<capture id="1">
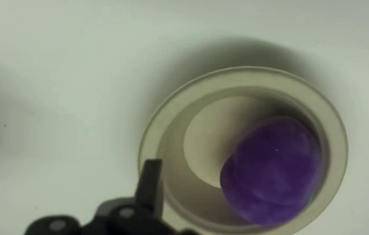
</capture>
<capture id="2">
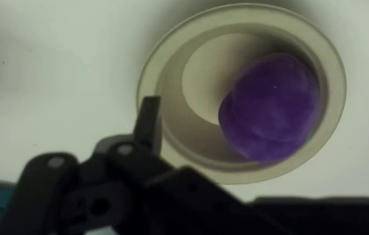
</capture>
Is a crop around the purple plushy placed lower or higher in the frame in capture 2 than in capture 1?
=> higher
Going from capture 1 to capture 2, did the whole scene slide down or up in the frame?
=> up
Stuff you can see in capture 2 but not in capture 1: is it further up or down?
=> down
